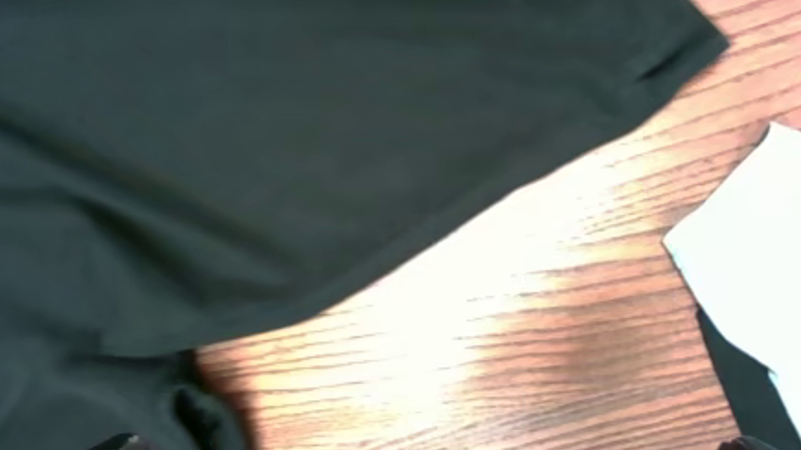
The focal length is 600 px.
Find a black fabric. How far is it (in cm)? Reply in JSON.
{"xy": [750, 390], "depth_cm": 26.4}
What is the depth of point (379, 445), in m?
0.297
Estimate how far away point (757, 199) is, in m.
0.260
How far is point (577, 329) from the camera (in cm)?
28.0
